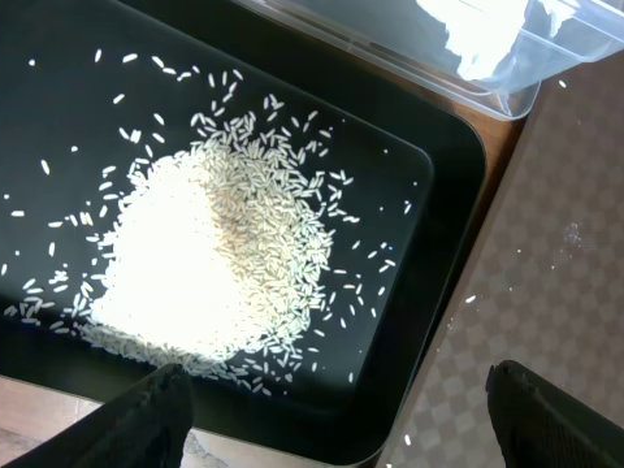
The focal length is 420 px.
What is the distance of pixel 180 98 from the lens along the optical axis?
225mm

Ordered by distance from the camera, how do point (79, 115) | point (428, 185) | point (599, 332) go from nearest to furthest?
point (79, 115), point (428, 185), point (599, 332)

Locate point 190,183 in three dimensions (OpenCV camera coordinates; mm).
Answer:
(-63, -26, 226)

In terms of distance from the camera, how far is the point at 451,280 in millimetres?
257

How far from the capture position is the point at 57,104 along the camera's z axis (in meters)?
0.214

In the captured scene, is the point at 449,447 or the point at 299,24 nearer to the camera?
the point at 299,24

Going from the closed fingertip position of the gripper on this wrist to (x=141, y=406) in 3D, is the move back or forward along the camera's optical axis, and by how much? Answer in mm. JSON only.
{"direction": "back", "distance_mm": 17}

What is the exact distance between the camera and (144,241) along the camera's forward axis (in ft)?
0.729

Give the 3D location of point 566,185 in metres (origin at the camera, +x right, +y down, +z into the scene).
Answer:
(0.171, -0.033, 0.273)

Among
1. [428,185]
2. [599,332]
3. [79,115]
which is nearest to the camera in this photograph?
[79,115]

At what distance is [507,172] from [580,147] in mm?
61

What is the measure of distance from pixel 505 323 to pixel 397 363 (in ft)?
0.286

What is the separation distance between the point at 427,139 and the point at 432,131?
1.0 centimetres

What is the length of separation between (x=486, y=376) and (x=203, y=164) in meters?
0.214

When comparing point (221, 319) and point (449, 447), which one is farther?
point (449, 447)

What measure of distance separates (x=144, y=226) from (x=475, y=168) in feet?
0.575

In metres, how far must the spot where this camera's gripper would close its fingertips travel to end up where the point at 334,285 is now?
0.148

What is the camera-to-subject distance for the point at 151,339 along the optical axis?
0.223 metres

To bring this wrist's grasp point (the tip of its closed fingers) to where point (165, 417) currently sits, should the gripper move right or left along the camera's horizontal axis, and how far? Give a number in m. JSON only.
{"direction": "left", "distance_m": 0.035}

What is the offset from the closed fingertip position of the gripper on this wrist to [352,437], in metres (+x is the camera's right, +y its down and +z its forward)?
(0.017, 0.074, 0.127)

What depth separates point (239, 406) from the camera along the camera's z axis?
22.5 cm

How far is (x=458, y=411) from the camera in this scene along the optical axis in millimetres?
259

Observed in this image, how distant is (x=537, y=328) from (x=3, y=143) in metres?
0.321

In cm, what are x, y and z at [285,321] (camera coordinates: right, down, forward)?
(-1.4, 4.9, 23.7)

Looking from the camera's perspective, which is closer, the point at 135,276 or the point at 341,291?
the point at 135,276

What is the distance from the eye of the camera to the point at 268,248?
0.234 meters

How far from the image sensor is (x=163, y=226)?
22.4cm
